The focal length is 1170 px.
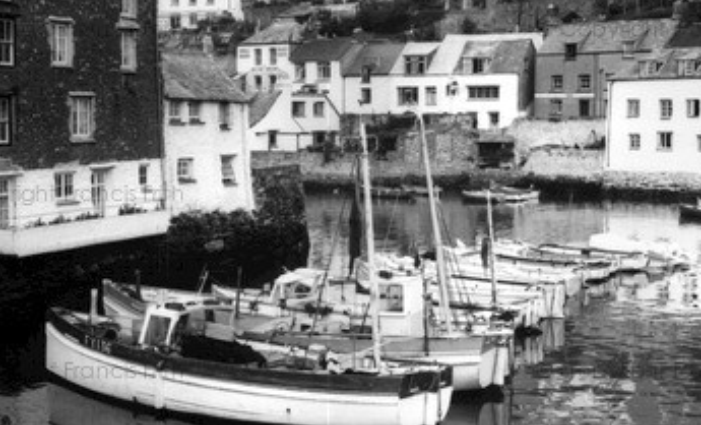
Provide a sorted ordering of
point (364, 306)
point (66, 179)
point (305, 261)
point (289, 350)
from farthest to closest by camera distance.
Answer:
point (305, 261) → point (66, 179) → point (364, 306) → point (289, 350)

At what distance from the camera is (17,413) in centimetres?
2692

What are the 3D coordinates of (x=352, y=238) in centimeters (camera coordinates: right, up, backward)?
(6, -76, -3401)

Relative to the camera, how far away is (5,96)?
37.2 m

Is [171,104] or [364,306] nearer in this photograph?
[364,306]

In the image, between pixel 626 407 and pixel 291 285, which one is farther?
pixel 291 285

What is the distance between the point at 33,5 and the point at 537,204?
1719 inches

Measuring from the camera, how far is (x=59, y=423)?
26259 millimetres

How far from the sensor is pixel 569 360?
105 ft

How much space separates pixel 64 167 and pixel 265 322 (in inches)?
462

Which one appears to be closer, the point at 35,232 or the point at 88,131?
the point at 35,232

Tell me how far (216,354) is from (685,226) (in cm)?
4237

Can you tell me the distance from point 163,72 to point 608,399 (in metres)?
24.7

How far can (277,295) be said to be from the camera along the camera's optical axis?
34429 mm

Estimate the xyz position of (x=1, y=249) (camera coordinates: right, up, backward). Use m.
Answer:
(-9.47, -0.99, -32.27)

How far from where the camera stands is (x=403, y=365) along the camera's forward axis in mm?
25439

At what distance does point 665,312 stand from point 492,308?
8305 millimetres

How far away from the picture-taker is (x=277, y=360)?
2615cm

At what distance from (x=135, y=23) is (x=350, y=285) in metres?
14.7

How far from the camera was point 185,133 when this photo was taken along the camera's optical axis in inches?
1809

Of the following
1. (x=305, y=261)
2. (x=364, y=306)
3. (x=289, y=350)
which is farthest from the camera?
(x=305, y=261)

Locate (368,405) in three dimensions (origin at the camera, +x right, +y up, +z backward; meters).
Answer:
(0.37, -3.90, -23.79)

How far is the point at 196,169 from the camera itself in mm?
46299
